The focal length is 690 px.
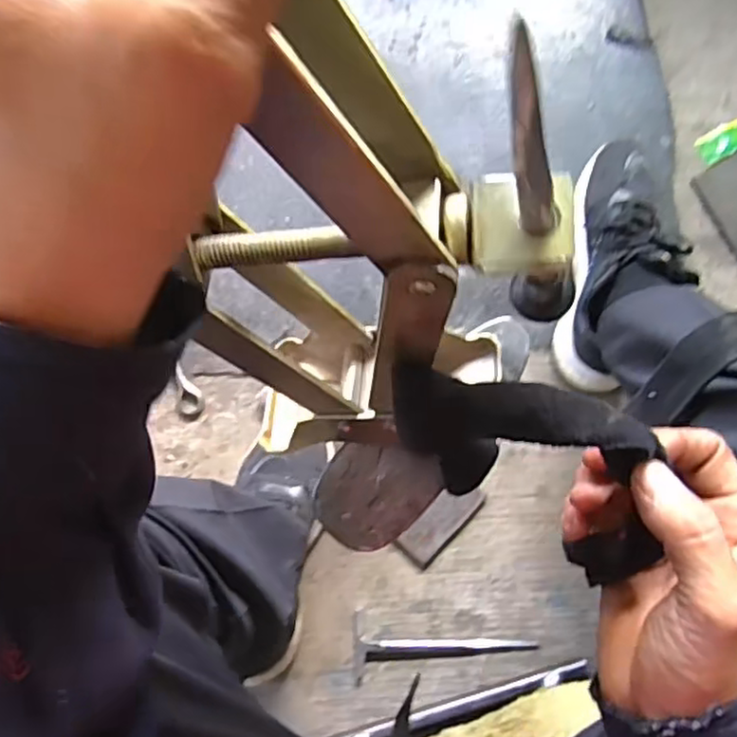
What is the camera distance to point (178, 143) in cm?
13.4

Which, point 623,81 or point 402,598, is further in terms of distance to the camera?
point 623,81

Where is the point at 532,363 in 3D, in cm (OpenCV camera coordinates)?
(18.5, 0.0, 75.7)

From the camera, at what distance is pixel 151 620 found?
21.2 centimetres

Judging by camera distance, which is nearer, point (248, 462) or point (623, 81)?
point (248, 462)

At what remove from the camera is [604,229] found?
0.68 metres

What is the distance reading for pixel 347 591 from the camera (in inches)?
27.20

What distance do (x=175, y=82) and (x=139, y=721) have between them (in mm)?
224

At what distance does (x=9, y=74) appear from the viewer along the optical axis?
0.401 ft

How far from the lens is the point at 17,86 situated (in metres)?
0.12

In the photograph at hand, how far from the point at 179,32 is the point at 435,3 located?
748 millimetres

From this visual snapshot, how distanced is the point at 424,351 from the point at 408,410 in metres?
0.03

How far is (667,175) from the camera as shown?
761 mm

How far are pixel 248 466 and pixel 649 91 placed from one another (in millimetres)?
594

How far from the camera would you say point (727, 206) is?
0.76 meters

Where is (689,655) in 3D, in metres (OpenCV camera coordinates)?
(0.121, 0.109, 0.246)

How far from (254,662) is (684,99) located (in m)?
0.74

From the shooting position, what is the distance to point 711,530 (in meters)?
0.25

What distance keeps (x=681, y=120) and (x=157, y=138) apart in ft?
2.58

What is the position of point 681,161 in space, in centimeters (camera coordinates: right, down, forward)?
(35.3, -22.5, 76.9)
